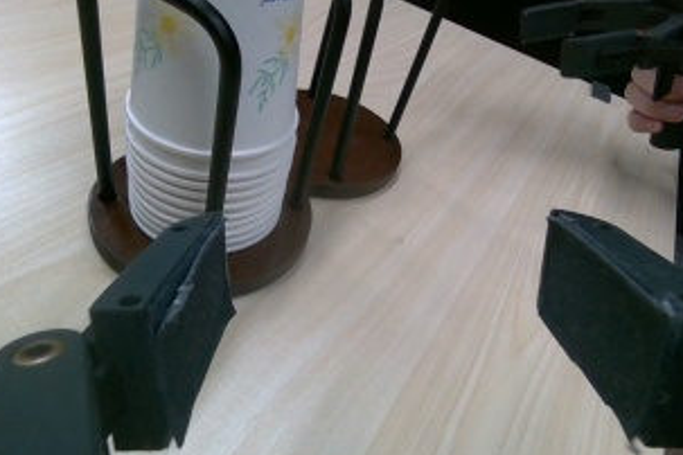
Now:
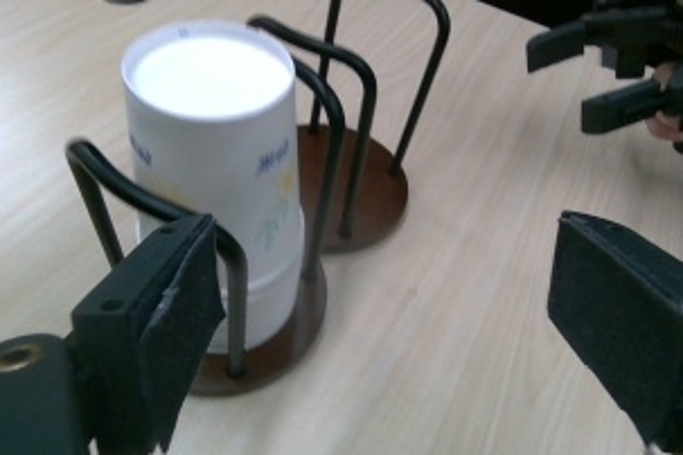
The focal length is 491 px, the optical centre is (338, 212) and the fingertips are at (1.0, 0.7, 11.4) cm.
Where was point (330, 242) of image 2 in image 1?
[318, 181]
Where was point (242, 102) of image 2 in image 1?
out of view
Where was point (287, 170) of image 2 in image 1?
[291, 17]
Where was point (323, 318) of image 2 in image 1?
[305, 243]
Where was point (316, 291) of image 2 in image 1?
[300, 220]
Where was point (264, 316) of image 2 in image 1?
[246, 212]
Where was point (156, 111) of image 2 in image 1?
out of view
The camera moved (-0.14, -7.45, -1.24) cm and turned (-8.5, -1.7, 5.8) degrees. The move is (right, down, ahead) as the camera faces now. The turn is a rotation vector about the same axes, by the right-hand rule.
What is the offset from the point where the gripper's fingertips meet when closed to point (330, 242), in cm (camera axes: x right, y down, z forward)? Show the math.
In image 1: (318, 181)
Lens distortion: small
Without the rotation = (318, 181) rotated by (8.5, 1.7, -5.8) degrees = (325, 108)
Parallax in y = 108 - 242 = -134 px
Pixels from centre = 108 - 212 = -104 px
Depth = (focal length × move down - pixels from centre × move ahead) / parallax = (491 × (-7.45) - (-104) × (-1.24)) / (-134) = (-3657.95 - 128.96) / (-134) = -3786.91 / (-134) = 28.3 cm
Right of the camera = (x - centre x) × depth / focal length = (330 - 338) × 28.3 / 491 = -0.5 cm
Down from the camera = (y - centre y) × depth / focal length = (242 - 212) × 28.3 / 491 = 1.7 cm
Offset = (right, down, depth) - fingertips = (-0.5, 1.7, 28.3) - (1.0, 0.7, 11.4) = (-1.5, 1.0, 16.9) cm
Would closing now pinch that exact spot? no
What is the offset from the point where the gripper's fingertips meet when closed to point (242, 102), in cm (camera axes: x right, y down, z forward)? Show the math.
In image 1: out of view, so can't triangulate
Estimated depth ≈ 14.9 cm
Right of the camera = (x - centre x) × depth / focal length = (242 - 338) × 14.9 / 491 = -2.9 cm
Down from the camera = (y - centre y) × depth / focal length = (102 - 212) × 14.9 / 491 = -3.3 cm
Offset = (right, down, depth) - fingertips = (-2.9, -3.3, 14.9) - (1.0, 0.7, 11.4) = (-3.9, -4.0, 3.5) cm
Would closing now pinch that exact spot? no
